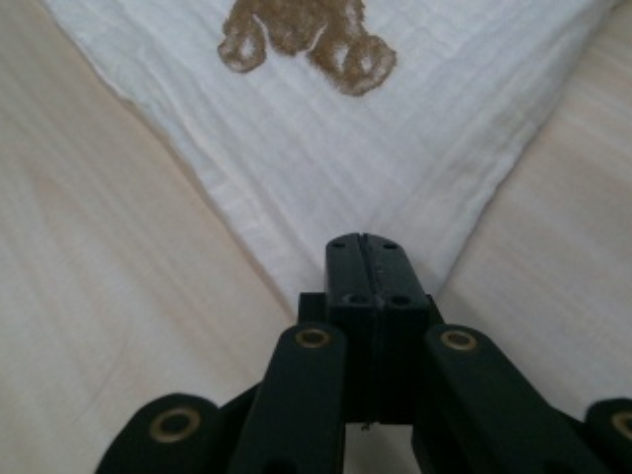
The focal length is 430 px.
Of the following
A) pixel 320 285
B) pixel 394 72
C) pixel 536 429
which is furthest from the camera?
pixel 394 72

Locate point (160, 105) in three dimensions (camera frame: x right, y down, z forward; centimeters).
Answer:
(-5.1, -4.4, 14.3)

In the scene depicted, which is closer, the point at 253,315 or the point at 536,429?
the point at 536,429

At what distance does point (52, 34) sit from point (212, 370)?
14.0cm

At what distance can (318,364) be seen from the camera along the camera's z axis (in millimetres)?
64

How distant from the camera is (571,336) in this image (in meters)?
0.10

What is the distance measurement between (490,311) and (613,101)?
0.07m

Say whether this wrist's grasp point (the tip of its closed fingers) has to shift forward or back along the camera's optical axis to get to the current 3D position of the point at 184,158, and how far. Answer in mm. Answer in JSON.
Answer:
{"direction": "forward", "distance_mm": 22}

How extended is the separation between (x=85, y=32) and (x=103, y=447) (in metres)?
0.14

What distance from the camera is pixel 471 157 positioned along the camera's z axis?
0.407 feet

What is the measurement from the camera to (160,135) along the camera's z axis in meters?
0.14

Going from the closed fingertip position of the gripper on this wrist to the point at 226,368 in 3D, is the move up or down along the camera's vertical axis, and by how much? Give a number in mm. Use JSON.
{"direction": "down", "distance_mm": 27}

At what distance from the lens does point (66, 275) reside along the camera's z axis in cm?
12.5

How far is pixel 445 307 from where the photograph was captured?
0.11 meters

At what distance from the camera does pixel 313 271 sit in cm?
11.6

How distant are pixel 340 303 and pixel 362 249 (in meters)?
0.02

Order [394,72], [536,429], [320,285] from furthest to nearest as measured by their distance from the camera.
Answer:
[394,72] > [320,285] > [536,429]

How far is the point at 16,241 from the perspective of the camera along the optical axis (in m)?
0.13

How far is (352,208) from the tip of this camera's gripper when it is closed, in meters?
0.02

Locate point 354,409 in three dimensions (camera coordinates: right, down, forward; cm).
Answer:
(0.7, 3.1, 7.7)

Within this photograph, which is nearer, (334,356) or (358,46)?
(334,356)

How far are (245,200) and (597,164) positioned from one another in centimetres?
10.0

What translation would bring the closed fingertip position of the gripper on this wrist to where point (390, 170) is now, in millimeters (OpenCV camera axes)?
(12, -26, 13)

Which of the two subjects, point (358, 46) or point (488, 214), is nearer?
point (488, 214)

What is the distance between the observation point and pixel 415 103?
0.434 ft

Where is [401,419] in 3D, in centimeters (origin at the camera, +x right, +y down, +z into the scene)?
(1.5, 3.3, 7.6)
